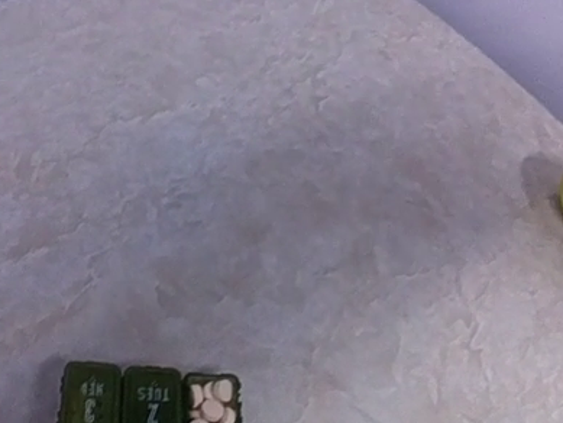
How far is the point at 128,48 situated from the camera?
0.42 meters

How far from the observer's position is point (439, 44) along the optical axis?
0.59 metres

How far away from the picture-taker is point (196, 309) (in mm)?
289

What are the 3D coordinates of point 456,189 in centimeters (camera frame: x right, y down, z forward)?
(15.1, -2.1, 42.6)

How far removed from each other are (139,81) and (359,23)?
0.28m

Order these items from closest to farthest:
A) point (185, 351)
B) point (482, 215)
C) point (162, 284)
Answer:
point (185, 351)
point (162, 284)
point (482, 215)

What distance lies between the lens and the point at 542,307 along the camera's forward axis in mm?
370

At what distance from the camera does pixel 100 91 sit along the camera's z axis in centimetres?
37.6

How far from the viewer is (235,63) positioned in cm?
44.3

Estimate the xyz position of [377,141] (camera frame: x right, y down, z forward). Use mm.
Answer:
(82, -61, 432)

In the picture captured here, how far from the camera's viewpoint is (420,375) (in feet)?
0.99

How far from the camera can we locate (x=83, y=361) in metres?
0.25

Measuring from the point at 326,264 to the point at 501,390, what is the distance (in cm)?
15.0

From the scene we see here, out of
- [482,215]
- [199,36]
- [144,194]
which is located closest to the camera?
[144,194]

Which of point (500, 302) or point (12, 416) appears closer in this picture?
point (12, 416)

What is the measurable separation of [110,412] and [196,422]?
41 millimetres

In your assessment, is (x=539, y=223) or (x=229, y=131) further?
(x=539, y=223)

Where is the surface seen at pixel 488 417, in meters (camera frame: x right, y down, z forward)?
(0.136, 0.133, 0.297)

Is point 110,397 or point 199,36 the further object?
point 199,36

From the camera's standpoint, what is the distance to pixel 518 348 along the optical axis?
0.34 metres

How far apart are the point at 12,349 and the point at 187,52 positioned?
29.4cm

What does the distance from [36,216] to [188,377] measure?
0.14 metres

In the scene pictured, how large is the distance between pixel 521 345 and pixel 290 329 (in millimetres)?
181
